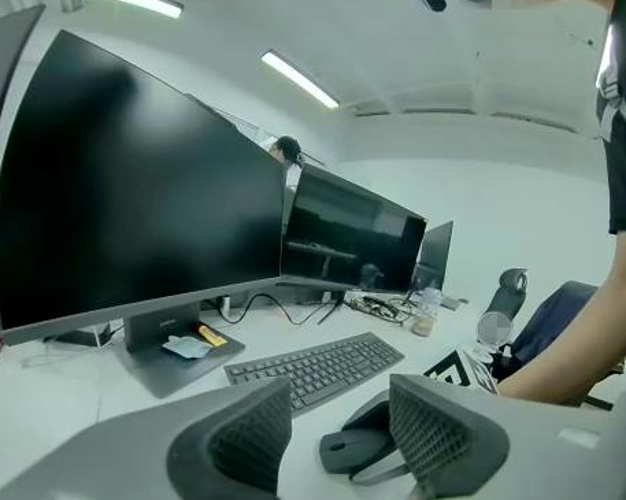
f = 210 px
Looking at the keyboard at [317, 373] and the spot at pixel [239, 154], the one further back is the spot at pixel [239, 154].
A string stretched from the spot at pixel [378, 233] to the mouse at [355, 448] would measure 667 mm.
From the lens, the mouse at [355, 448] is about 184 mm away.
